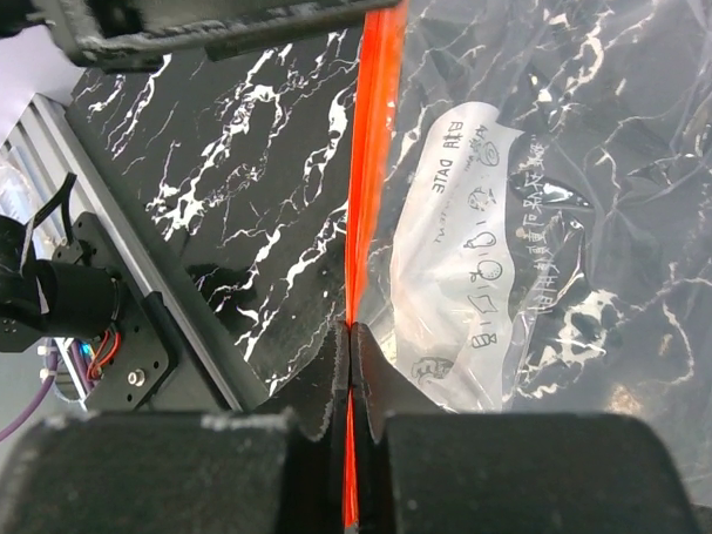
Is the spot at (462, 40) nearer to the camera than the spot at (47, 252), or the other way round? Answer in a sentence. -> When the spot at (47, 252) and the spot at (462, 40) are compared by distance to the camera, the closer is the spot at (462, 40).
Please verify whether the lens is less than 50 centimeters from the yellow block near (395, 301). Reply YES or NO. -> I can't spot any yellow block.
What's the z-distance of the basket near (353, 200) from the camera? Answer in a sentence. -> This photo doesn't show any basket.
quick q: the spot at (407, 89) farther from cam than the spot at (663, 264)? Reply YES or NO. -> YES
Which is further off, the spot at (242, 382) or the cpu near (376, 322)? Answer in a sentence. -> I don't see the cpu anywhere in the frame.
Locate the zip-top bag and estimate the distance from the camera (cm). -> (562, 151), 26.1 centimeters
